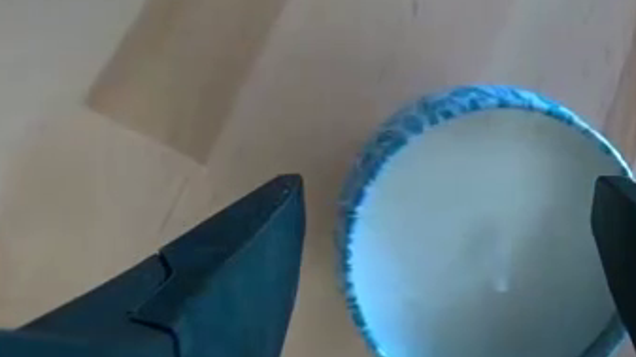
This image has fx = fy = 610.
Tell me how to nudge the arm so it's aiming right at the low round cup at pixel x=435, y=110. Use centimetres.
Left 0.5 centimetres, up 1.4 centimetres

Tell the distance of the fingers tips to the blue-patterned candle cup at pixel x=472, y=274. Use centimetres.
Approx. 1.6 centimetres

